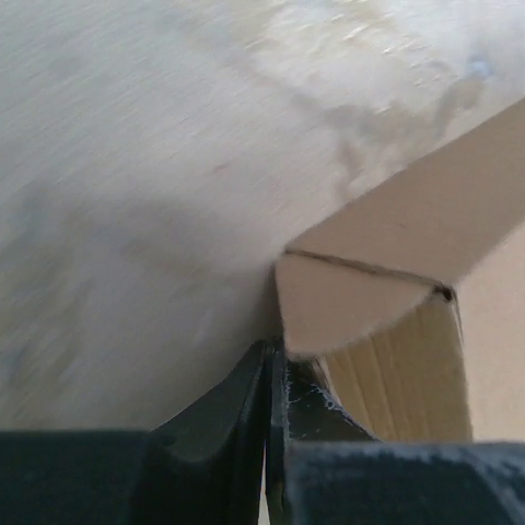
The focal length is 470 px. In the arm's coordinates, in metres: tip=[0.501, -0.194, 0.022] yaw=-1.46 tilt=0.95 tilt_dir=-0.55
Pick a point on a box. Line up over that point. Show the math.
Box: at (468, 287)
Where the gripper would land: (275, 343)
Gap right in the image ≈ 0.016 m
Gap up in the image ≈ 0.024 m
Image right, in the arm's axes = (cos(yaw), sin(yaw)) = (cos(-1.46), sin(-1.46)) = (0.111, -0.994)
Image up, in the arm's axes = (-sin(yaw), cos(yaw)) = (0.994, 0.111)
Move = gap right · image right + gap up · image up = 0.016 · (0.111, -0.994) + 0.024 · (0.994, 0.111) = (0.026, -0.013) m
Target = tip + move = (0.501, -0.194) + (0.026, -0.013) = (0.527, -0.207) m
Length of the move = √(0.026² + (-0.013)²) = 0.029 m
Lined up before the move (within 0.02 m)? 0.029 ≥ 0.02, so no
